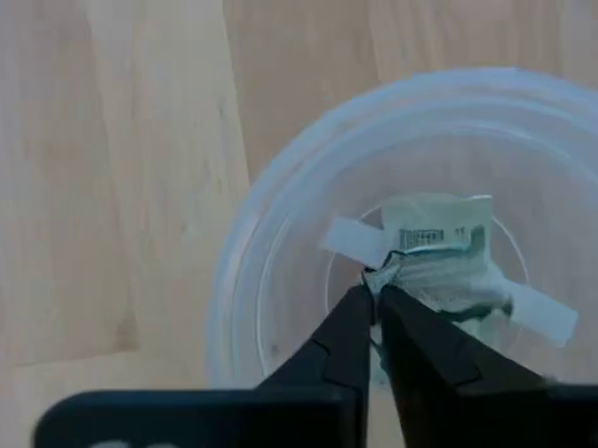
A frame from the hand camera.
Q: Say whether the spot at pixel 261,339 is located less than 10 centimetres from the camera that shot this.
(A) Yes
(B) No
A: (B)
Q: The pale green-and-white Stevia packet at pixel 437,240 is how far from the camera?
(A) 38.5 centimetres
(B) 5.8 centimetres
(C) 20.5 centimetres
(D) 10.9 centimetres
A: (D)
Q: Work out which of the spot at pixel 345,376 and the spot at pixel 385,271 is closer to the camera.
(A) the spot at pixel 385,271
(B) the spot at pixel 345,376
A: (B)
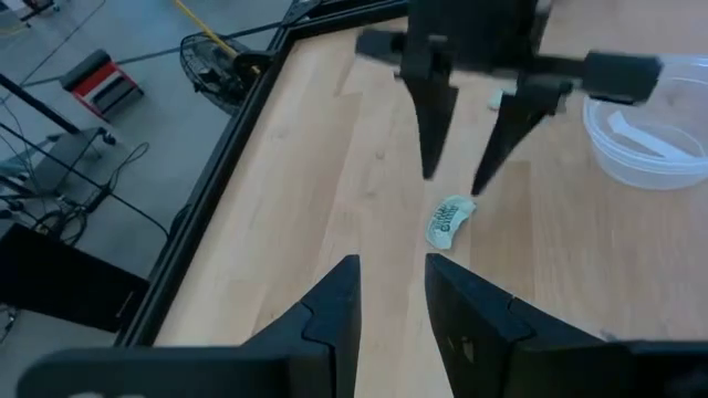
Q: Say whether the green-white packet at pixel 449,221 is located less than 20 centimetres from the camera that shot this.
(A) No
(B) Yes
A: (A)
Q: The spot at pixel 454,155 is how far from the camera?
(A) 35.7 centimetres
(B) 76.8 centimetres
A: (A)
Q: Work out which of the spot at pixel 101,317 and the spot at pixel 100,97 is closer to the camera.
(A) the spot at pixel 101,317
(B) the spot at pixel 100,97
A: (A)
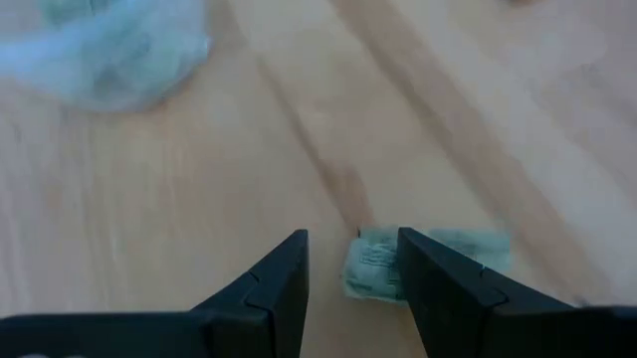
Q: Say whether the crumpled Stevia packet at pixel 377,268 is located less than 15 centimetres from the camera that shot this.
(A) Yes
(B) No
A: (A)
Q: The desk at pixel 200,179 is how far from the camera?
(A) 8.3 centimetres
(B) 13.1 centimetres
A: (B)
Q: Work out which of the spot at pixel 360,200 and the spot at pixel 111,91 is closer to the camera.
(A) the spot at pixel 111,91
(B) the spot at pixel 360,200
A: (B)
